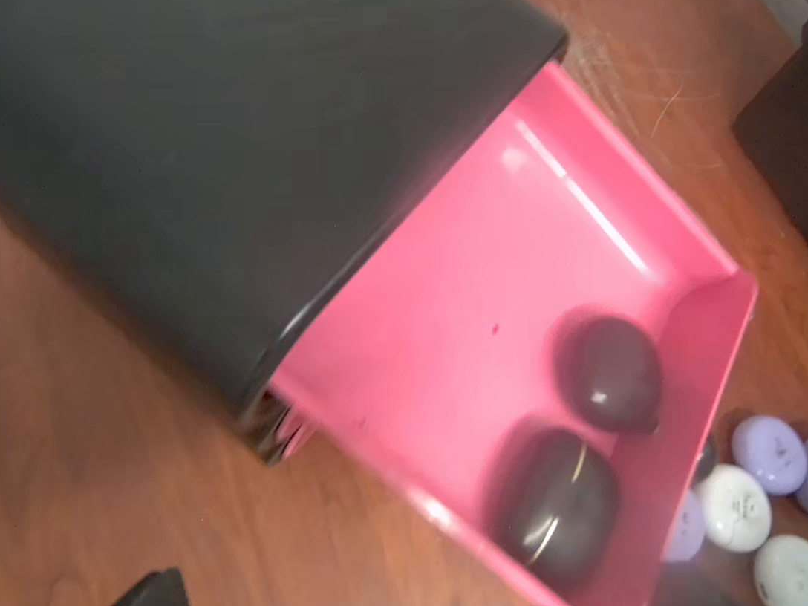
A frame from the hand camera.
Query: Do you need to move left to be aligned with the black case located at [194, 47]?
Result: Yes
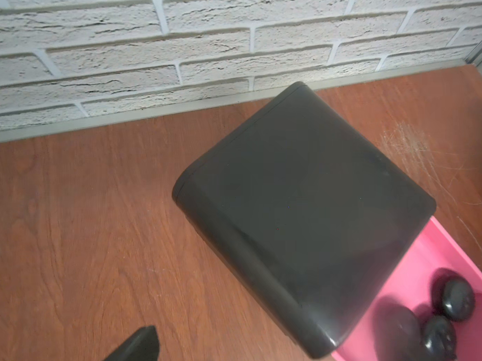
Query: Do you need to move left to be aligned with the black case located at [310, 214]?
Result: No
